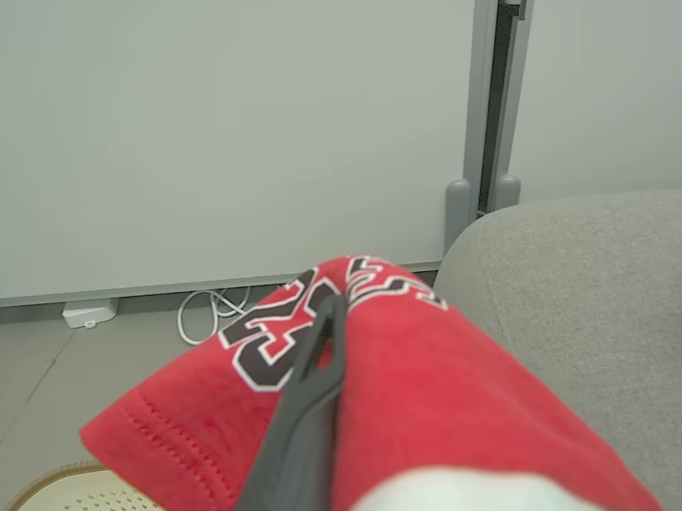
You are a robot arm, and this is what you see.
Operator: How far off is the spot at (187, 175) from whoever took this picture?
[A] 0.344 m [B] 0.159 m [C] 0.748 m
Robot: [C]
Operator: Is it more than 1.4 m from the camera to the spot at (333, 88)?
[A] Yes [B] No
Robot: [B]
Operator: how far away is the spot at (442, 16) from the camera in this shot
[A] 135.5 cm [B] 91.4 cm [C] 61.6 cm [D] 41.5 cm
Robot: [C]
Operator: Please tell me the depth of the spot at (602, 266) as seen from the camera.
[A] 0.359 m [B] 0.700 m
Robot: [A]
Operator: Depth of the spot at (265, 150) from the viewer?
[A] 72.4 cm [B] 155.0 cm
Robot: [A]
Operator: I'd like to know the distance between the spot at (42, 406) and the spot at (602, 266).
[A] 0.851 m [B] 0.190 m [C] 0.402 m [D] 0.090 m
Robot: [A]
